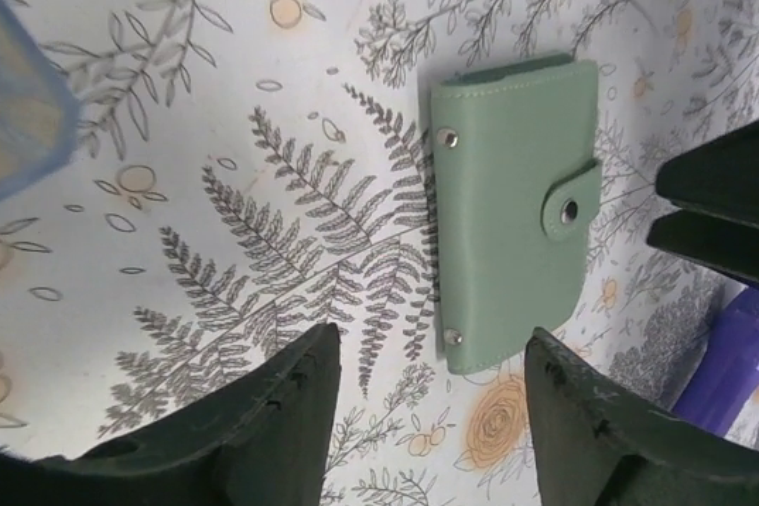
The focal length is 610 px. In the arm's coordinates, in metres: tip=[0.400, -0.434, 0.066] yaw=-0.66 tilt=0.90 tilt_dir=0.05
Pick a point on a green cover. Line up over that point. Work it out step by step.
Green cover: pixel (519, 168)
Spot straight below the gripper: (317, 284)
Error right in the picture ≈ 0.071 m
Error up in the picture ≈ 0.028 m
Picture right, in the arm's axes = (cos(yaw), sin(yaw)) = (cos(-0.66), sin(-0.66)) = (0.790, -0.613)
Picture up, in the arm's axes = (-sin(yaw), cos(yaw)) = (0.613, 0.790)
Move = error right * picture right + error up * picture up = 0.071 * (0.790, -0.613) + 0.028 * (0.613, 0.790) = (0.073, -0.021) m
New position = tip + move = (0.400, -0.434) + (0.073, -0.021) = (0.473, -0.455) m
Length of the move = sqrt(0.073^2 + (-0.021)^2) = 0.076 m
Lined up before moving (within 0.02 m)? 0.076 >= 0.02, so no
